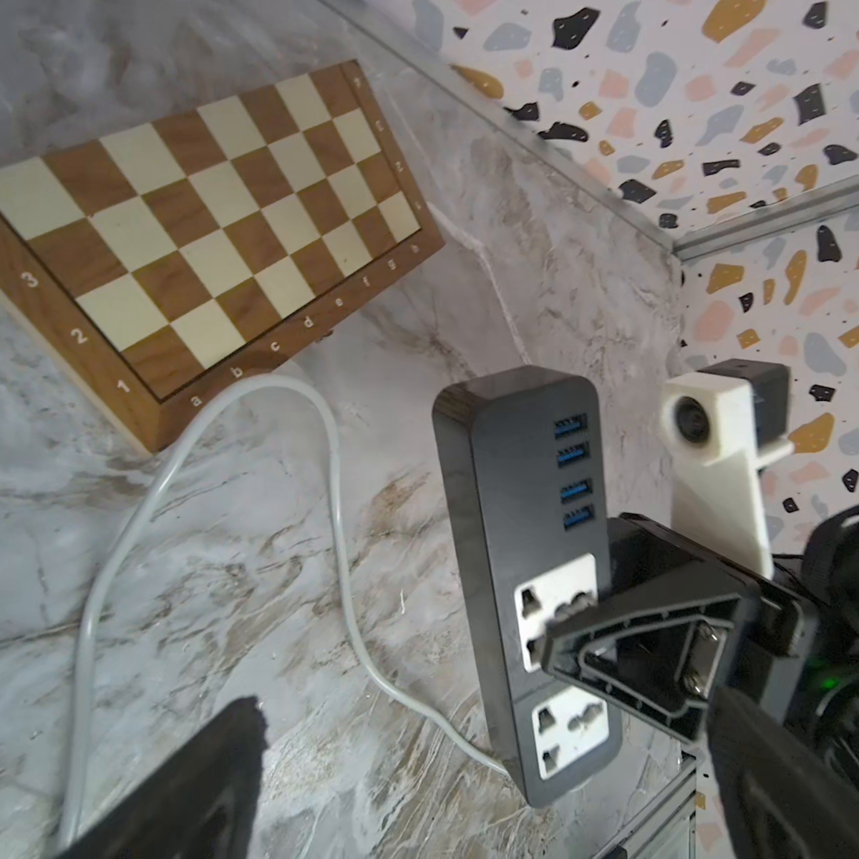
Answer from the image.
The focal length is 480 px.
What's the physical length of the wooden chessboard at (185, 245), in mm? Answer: Approx. 238mm.
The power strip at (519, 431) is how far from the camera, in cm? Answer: Approx. 15.1cm.
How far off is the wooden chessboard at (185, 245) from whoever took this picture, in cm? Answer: Approx. 24.9cm.
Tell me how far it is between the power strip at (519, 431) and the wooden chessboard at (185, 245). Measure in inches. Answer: Approx. 8.5in.
